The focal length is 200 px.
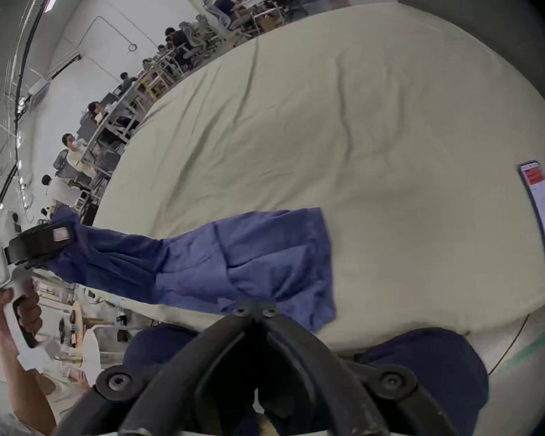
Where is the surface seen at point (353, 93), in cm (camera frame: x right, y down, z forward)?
(17.5, -25.9, 34.4)

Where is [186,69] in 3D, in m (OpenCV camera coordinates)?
(-2.005, -3.669, 3.623)

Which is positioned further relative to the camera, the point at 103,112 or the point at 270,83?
the point at 103,112

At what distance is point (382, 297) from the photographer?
0.201 m

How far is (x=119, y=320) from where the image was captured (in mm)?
1073

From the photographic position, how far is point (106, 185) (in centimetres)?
224.6

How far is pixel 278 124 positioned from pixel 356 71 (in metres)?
0.251

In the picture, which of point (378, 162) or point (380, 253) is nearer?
point (380, 253)

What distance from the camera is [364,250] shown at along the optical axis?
23.3 cm

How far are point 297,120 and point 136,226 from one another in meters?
0.539

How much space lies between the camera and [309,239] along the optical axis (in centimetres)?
25.6

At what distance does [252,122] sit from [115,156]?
2639 mm

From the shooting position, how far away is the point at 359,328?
197mm

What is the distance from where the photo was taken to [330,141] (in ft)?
1.054

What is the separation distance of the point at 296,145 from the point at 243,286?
0.260 m

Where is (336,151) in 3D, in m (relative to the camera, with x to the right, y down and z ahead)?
(0.108, -0.110, 0.309)

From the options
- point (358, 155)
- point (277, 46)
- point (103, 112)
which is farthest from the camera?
point (103, 112)

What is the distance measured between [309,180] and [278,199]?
0.059m

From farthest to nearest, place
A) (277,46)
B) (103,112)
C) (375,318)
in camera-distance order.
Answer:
(103,112)
(277,46)
(375,318)

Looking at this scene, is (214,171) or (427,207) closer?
(427,207)

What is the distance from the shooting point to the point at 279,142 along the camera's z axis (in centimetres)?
37.4

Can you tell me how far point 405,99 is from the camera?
28.3 centimetres

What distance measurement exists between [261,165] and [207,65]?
3.833 feet
